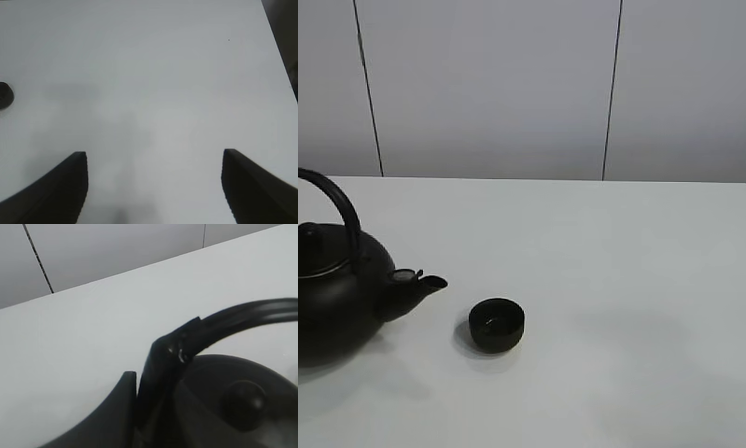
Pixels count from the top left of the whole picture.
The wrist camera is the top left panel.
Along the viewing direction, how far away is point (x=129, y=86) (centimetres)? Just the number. 40.9
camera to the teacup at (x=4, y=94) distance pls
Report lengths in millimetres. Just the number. 372
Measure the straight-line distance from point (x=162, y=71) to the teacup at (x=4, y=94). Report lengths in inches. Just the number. 10.3
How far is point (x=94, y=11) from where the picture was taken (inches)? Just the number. 20.1
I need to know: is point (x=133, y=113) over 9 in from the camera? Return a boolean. true
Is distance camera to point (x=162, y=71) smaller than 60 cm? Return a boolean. true
